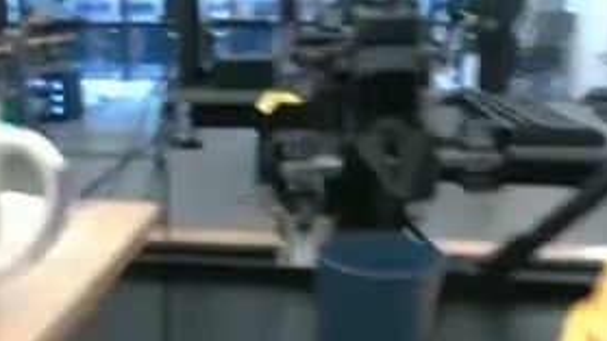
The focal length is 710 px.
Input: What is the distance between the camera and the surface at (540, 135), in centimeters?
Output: 119.8 cm.
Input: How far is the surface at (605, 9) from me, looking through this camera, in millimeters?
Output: 4897 mm.
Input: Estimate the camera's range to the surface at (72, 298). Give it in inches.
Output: 13.2 in.
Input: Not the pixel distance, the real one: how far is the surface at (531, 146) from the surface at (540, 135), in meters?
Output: 0.026 m.
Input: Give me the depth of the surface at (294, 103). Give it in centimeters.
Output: 64.0 cm.
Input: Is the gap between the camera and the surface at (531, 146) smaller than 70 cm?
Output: No.
